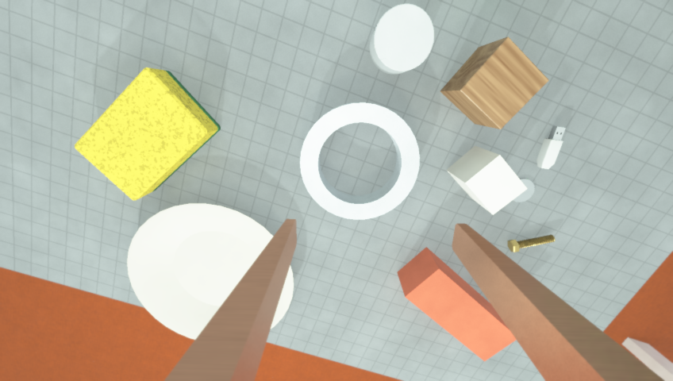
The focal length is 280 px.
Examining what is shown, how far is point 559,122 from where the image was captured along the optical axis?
261 mm

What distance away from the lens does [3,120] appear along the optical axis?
267 millimetres

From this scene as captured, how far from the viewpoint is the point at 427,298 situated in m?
0.277

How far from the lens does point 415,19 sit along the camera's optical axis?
0.204 metres

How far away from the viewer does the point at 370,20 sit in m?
0.236

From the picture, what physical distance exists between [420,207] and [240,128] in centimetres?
19.7

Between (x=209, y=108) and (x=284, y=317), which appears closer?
(x=209, y=108)

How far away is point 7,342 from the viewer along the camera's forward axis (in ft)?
4.943

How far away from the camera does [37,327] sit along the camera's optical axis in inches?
57.87

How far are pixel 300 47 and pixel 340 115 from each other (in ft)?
0.233

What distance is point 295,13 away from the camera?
235 millimetres

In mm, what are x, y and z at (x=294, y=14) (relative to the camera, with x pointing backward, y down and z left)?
(-235, -149, 36)

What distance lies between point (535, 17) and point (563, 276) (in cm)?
27.1

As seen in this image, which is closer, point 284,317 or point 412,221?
point 412,221

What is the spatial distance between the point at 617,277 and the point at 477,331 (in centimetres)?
18.0

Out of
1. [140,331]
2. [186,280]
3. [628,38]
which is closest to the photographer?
[628,38]

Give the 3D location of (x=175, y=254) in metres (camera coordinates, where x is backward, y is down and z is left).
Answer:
(-0.308, 0.071, 0.178)
